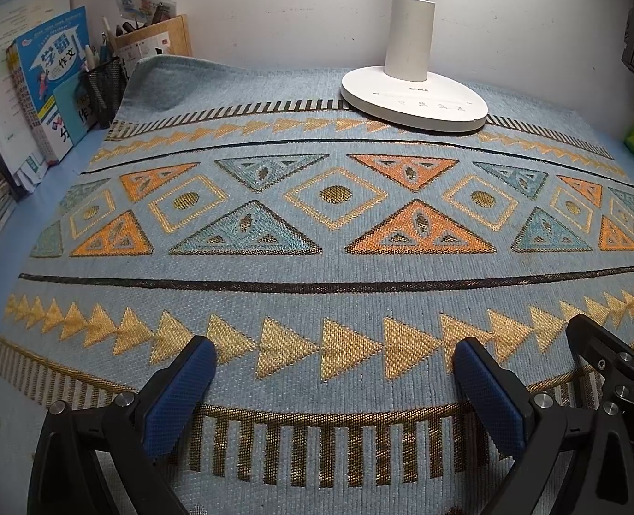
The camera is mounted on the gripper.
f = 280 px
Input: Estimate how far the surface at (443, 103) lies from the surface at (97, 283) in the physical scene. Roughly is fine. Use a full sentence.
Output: The real-world distance between the surface at (97, 283) and the surface at (443, 103) is approximately 32 centimetres.
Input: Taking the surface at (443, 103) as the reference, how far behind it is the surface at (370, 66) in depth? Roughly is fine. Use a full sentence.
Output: The difference in camera distance, the surface at (370, 66) minus the surface at (443, 103), is 9 centimetres.
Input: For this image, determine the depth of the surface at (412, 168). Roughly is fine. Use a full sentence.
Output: Looking through the camera, the surface at (412, 168) is about 18 centimetres away.
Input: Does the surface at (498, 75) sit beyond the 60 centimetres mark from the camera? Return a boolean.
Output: False
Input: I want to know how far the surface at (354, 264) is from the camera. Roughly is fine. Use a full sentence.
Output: The z-distance from the camera to the surface at (354, 264) is 14 centimetres.
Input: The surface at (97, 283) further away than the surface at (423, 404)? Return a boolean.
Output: True
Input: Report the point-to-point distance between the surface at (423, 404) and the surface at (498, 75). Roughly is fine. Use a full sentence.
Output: A straight line from the surface at (423, 404) to the surface at (498, 75) would be 43 centimetres long.
